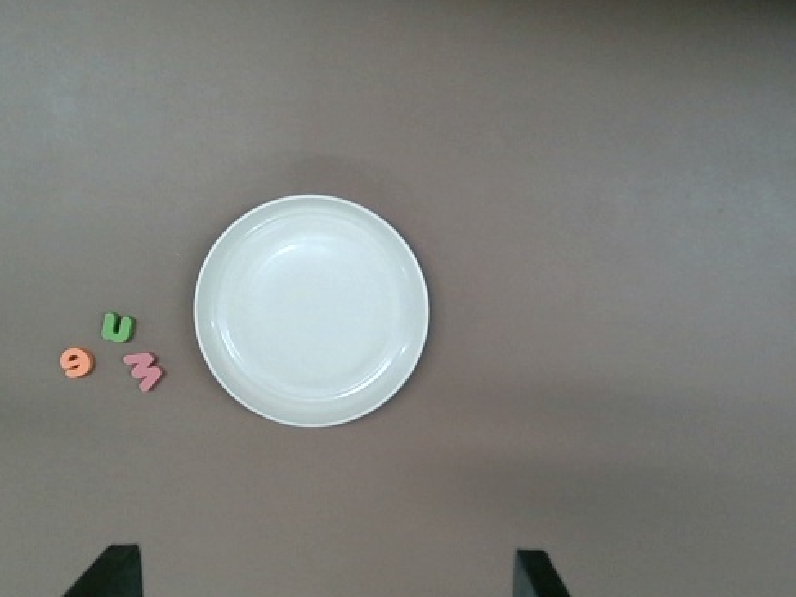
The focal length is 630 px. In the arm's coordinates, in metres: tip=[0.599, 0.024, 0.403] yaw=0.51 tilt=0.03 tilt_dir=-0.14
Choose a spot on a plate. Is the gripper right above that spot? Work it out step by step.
Plate: at (311, 301)
Where the gripper would land: (348, 341)
Gap right in the picture: about -0.032 m
Gap up in the picture: about 0.035 m
Picture right, in the arm's axes = (cos(yaw), sin(yaw)) = (cos(0.51), sin(0.51)) = (0.873, 0.488)
Picture up, in the arm's axes = (-sin(yaw), cos(yaw)) = (-0.488, 0.873)
Move = gap right * picture right + gap up * picture up = -0.032 * (0.873, 0.488) + 0.035 * (-0.488, 0.873) = (-0.045, 0.015) m
New position = tip + move = (0.599, 0.024) + (-0.045, 0.015) = (0.554, 0.039) m
Distance to move = sqrt((-0.045)^2 + 0.015^2) = 0.047 m
Lined up (within 0.02 m)? 0.047 >= 0.02, so no
